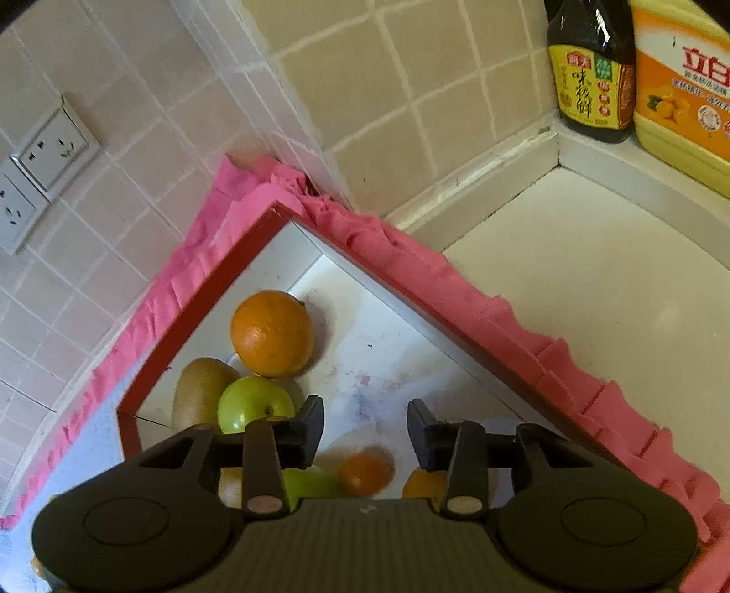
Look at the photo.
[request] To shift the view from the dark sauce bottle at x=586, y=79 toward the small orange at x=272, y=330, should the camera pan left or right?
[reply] left
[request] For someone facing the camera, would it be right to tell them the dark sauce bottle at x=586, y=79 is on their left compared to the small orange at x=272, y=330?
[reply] yes
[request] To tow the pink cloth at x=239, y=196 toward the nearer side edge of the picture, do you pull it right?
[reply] no
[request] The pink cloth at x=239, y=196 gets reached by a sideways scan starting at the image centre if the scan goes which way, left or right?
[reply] left
